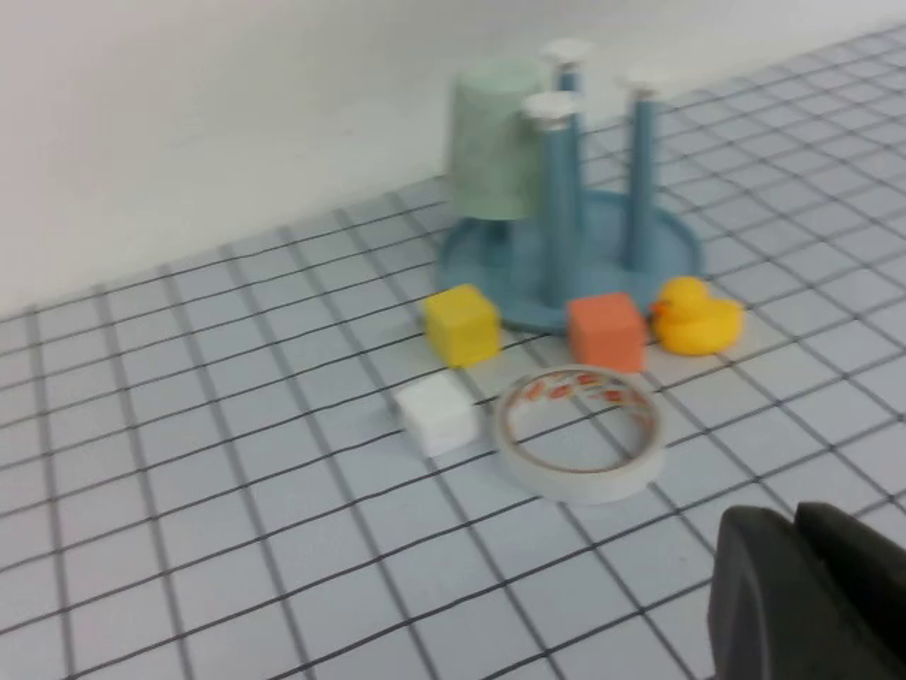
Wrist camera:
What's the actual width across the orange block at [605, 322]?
Approximately 4.1 centimetres.

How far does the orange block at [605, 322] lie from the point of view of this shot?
Approximately 46.2 centimetres.

